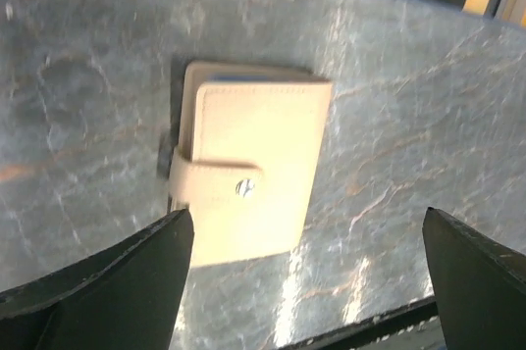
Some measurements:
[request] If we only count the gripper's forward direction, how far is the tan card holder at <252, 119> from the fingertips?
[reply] Around 6.6 cm forward.
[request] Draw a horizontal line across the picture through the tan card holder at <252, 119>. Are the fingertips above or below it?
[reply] In the picture, the fingertips are below the tan card holder at <252, 119>.
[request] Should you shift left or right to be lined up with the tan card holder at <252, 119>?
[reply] Left for the tan card holder at <252, 119>.
